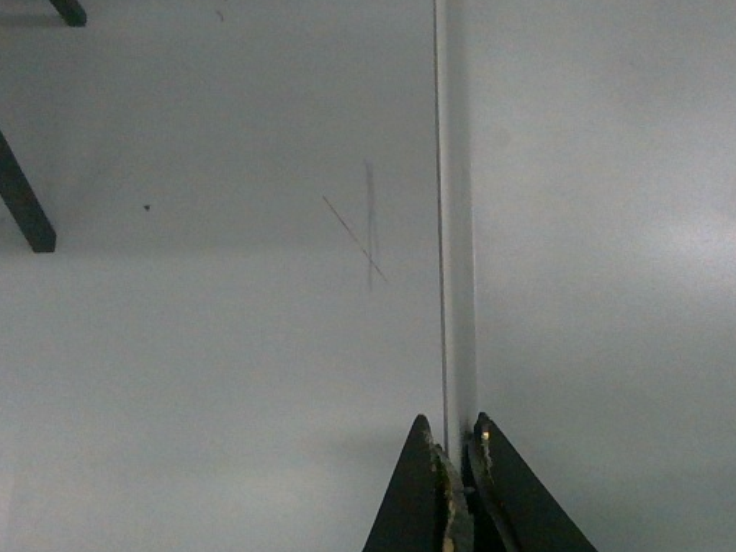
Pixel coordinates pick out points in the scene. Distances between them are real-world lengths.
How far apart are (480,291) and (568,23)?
6.4 centimetres

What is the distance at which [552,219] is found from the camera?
114mm

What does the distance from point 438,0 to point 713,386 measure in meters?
0.11

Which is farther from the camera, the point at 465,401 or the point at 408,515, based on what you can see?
the point at 465,401

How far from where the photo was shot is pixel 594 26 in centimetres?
12.7

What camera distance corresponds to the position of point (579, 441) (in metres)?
0.10

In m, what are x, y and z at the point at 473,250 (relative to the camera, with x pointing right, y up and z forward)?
(0.020, 0.005, 0.111)

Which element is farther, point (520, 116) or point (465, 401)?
point (520, 116)

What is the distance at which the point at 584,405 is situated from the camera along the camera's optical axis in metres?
0.10

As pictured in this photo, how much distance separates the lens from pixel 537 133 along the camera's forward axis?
0.392 ft

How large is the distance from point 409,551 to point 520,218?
0.227ft

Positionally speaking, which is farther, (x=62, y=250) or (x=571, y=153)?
(x=62, y=250)

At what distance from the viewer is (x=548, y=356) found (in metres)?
0.11

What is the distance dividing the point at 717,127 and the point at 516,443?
0.08 m

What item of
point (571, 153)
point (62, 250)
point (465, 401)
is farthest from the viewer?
point (62, 250)

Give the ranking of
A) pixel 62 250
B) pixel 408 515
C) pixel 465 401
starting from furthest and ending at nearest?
pixel 62 250 → pixel 465 401 → pixel 408 515

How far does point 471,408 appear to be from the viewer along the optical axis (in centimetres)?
9.9

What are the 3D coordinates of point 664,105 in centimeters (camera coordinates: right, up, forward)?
(6.3, 3.6, 12.1)

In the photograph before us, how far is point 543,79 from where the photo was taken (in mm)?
123

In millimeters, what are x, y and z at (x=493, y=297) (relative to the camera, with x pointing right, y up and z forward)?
(24, -4, 109)

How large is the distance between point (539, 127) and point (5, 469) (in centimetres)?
99.8

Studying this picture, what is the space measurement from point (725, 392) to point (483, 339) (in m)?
0.05

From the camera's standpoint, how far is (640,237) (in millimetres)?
113
